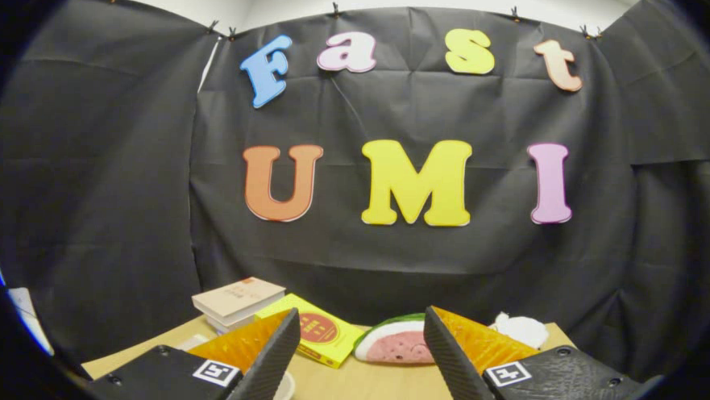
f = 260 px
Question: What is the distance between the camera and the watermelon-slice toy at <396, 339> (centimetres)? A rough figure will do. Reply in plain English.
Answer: The estimated depth of the watermelon-slice toy at <396, 339> from the camera is 51 cm.

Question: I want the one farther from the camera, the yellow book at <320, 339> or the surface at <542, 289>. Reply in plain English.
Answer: Between the yellow book at <320, 339> and the surface at <542, 289>, the one lying at greater depth is the surface at <542, 289>.

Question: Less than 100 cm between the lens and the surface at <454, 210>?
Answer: yes

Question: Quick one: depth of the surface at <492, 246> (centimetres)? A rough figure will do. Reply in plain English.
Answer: The camera sees the surface at <492, 246> at a depth of 75 cm.

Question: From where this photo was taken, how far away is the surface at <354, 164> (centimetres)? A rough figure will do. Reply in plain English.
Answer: Seen from the camera, the surface at <354, 164> lies at a depth of 87 cm.

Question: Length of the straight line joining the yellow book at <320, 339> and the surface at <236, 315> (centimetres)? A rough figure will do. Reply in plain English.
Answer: The 3D distance between the yellow book at <320, 339> and the surface at <236, 315> comes to 24 cm.

